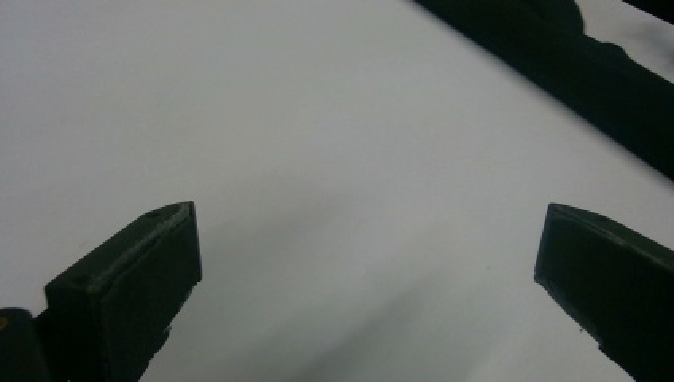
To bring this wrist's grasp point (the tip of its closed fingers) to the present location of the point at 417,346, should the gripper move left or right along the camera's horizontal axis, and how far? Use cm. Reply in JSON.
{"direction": "right", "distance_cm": 2.3}

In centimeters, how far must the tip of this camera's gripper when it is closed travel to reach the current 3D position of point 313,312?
5.3

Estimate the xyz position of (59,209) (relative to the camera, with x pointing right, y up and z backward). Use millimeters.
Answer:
(-119, -8, -146)

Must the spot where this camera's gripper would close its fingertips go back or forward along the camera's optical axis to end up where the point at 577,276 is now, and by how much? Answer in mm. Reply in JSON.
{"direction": "back", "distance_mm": 35}

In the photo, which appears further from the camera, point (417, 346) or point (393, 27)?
point (393, 27)

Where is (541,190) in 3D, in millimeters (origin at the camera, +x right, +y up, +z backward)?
(127, 1, -214)

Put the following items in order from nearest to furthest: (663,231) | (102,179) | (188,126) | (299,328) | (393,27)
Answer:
(299,328) < (102,179) < (188,126) < (663,231) < (393,27)

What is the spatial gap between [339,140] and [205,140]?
0.075 meters

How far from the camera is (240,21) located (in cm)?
27.0

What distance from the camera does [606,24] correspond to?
0.442 m

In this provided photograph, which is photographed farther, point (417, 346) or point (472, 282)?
point (472, 282)

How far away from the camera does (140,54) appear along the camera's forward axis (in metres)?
0.220

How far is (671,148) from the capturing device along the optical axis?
0.250m

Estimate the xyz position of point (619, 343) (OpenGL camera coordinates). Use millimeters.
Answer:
(57, -31, -69)

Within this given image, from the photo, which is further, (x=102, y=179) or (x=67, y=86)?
(x=67, y=86)

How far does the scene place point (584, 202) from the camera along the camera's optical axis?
215mm

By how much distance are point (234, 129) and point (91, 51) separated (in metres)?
0.110

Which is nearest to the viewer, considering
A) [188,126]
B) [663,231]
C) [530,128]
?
[188,126]

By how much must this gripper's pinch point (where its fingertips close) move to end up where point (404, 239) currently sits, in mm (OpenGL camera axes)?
(24, -16, -58)

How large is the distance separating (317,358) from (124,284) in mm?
88

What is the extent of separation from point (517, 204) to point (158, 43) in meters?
0.252

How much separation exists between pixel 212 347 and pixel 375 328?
6.3cm

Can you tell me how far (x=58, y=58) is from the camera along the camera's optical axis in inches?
8.02

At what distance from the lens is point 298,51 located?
25.8 cm

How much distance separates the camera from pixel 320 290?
14.7 centimetres

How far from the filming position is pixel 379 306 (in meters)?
0.147

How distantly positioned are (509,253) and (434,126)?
97mm
